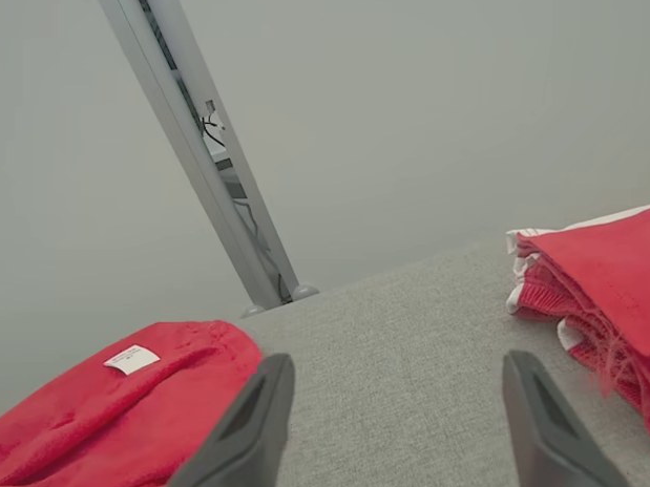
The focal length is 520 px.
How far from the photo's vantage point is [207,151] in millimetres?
652

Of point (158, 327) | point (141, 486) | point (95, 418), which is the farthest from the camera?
point (158, 327)

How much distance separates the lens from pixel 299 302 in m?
0.416

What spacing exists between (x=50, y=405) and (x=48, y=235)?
377 millimetres

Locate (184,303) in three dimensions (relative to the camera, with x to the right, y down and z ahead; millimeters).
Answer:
(-185, 82, 712)

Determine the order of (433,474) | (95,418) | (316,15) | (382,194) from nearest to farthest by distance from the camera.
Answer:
(433,474), (95,418), (316,15), (382,194)

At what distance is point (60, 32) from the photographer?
589 millimetres

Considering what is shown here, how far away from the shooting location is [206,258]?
693mm

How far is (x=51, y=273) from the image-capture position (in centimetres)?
68.2

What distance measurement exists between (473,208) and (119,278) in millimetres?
470

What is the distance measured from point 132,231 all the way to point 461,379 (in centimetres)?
51.7

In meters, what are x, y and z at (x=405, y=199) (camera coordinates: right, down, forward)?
(0.107, -0.057, 0.684)

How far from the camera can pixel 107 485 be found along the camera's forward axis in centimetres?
24.5

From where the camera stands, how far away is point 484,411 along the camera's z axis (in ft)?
0.774

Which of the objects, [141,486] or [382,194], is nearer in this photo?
[141,486]

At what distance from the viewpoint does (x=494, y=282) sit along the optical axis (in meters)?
0.339

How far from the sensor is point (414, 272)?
396 mm

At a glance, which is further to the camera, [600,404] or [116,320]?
[116,320]

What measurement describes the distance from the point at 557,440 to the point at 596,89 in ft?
2.222

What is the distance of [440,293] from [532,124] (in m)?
0.400

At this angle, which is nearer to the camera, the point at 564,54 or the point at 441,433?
the point at 441,433

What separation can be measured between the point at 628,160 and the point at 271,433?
73.7 cm

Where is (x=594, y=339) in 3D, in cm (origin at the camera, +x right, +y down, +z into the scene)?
(12.3, 4.4, 22.3)
